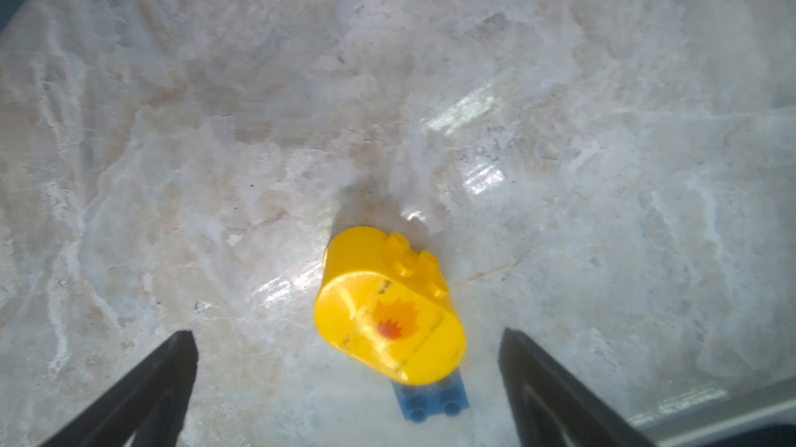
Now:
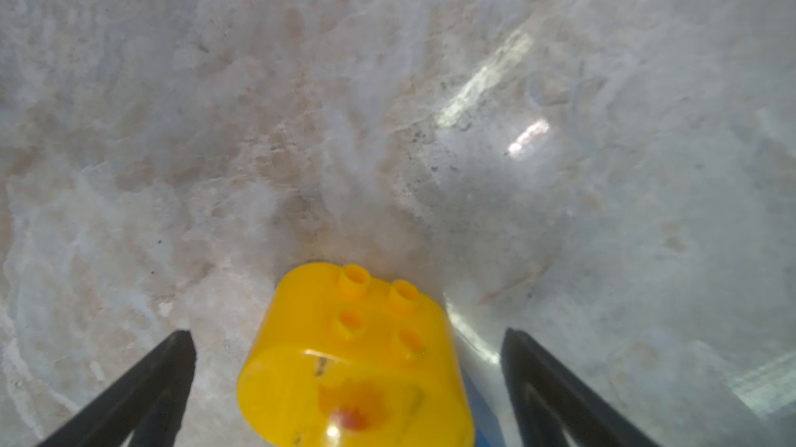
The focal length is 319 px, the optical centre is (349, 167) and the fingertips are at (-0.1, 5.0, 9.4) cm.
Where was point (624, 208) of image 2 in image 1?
[572, 232]
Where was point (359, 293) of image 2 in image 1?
[403, 251]
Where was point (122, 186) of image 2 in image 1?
[239, 137]
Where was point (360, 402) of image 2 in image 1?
[401, 317]
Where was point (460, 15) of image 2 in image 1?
[510, 91]
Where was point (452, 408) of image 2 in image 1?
[457, 330]
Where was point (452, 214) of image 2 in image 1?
[470, 213]
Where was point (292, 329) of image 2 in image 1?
[362, 262]
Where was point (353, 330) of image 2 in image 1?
[408, 269]
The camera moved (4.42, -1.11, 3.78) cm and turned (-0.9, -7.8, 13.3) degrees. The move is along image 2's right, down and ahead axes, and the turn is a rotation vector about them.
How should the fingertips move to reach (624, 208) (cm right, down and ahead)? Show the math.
Same point in image 1: (572, 232)
Lens distortion: small, but non-square pixels can throw off triangulation
Estimated depth ~ 8.8 cm
Right of the camera = (x - centre x) * depth / focal length = (624 - 349) * 8.8 / 319 = 7.6 cm
Down from the camera = (y - centre y) * depth / focal length = (208 - 167) * 8.8 / 319 = 1.1 cm
Offset = (right, down, depth) - fingertips = (7.6, 1.1, 8.8) - (-0.1, 5.0, 9.4) = (7.7, -3.9, -0.6) cm
Would the fingertips close on that exact spot? no
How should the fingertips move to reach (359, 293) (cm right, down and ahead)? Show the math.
Same point in image 1: (403, 251)
Lens distortion: small
Corrected for the turn = (403, 251) rotated by (0.9, 7.8, -13.3) degrees = (467, 228)
Parallax in x = 467 - 359 = 108 px
Pixels from centre = 467 - 349 = 118 px
Depth = (focal length * move right - pixels from centre * move ahead) / parallax = (319 * 4.42 - 118 * 3.78) / 108 = (1409.98 - 446.04) / 108 = 963.94 / 108 = 8.9 cm
Right of the camera ~ 0.3 cm
Down from the camera ~ 3.3 cm
Offset = (right, down, depth) - fingertips = (0.3, 3.3, 8.9) - (-0.1, 5.0, 9.4) = (0.4, -1.7, -0.5) cm
Would the fingertips close on that exact spot? maybe
